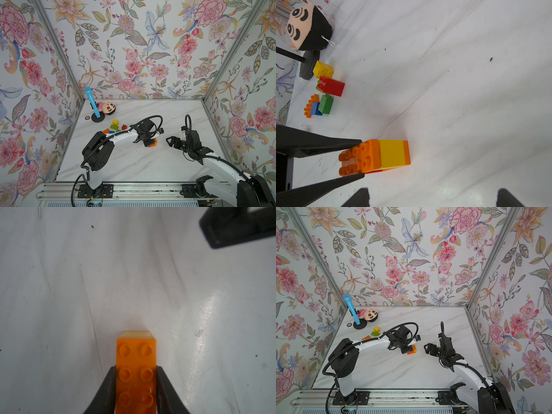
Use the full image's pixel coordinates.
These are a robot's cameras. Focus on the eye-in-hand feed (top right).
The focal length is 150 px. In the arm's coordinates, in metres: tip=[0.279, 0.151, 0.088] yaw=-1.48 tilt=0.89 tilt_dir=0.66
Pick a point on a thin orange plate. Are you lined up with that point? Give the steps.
Thin orange plate: pixel (406, 151)
Going straight down, the gripper lands at: (475, 182)
Gap right in the picture ≈ -0.092 m
Gap up in the picture ≈ 0.030 m
Picture right, in the arm's axes = (cos(yaw), sin(yaw)) = (cos(-1.48), sin(-1.48)) = (0.091, -0.996)
Picture up, in the arm's axes = (-sin(yaw), cos(yaw)) = (0.996, 0.091)
Move = gap right · picture right + gap up · picture up = -0.092 · (0.091, -0.996) + 0.030 · (0.996, 0.091) = (0.022, 0.094) m
Target = tip + move = (0.279, 0.151) + (0.022, 0.094) = (0.301, 0.245) m
Length of the move = √(0.022² + 0.094²) = 0.097 m
Lined up (within 0.02 m)? 0.097 ≥ 0.02, so no
